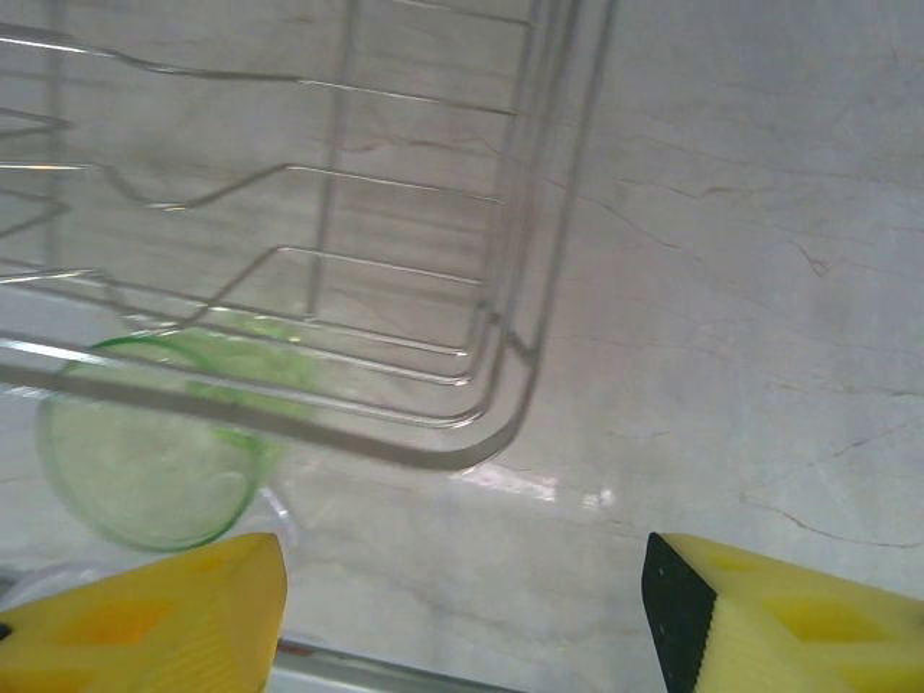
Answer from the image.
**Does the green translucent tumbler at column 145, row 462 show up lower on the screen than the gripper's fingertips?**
no

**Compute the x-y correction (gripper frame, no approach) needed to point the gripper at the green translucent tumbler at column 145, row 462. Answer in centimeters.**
15.1 left / 9.6 down

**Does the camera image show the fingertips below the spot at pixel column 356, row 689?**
no

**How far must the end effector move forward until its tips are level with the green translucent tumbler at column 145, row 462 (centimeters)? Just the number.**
14.9

